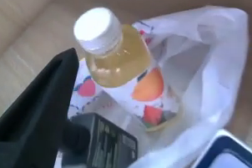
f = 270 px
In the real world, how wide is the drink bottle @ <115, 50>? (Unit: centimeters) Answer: 5.7 cm
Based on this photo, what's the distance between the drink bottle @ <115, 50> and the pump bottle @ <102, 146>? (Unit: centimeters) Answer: 10.6 cm
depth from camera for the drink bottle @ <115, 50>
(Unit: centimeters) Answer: 25.1 cm
